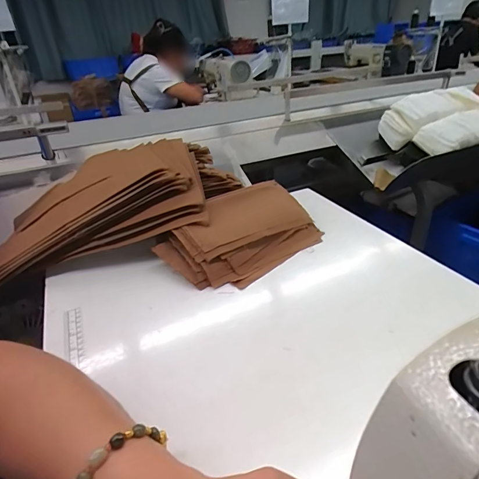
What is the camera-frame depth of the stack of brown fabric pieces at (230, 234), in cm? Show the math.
Opposite edges: (174, 270), (294, 197)
Real span across the view ~ 22.7 cm
Span in the image = sqrt((294 - 174)**2 + (270 - 197)**2) = 140 px
Focal length ~ 340 px
Depth = focal length * real span / span in the image = 340 * 22.7 / 140 = 55.1 cm
